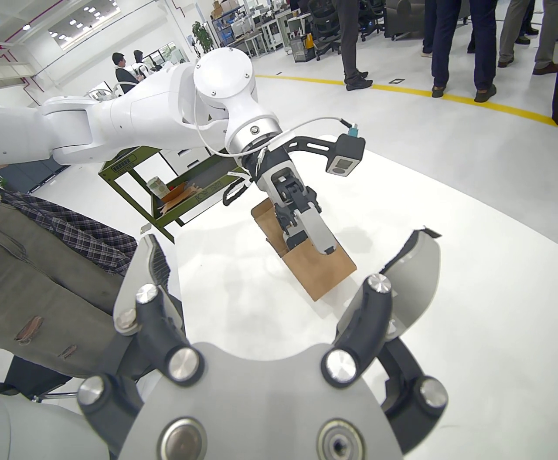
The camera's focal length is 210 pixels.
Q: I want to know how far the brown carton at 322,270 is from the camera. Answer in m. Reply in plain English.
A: The camera is 0.281 metres from the brown carton at 322,270.
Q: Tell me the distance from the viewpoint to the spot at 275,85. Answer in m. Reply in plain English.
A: Somewhere near 3.007 metres.
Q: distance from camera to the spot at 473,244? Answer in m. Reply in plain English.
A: The camera is 0.319 metres from the spot at 473,244.
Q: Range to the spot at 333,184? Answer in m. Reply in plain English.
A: Maybe 0.524 metres.
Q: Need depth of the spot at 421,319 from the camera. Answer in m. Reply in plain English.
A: Its depth is about 0.286 metres.
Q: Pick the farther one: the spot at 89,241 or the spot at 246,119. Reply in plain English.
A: The farther one is the spot at 89,241.
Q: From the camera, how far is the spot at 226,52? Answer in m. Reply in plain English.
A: 0.254 metres.
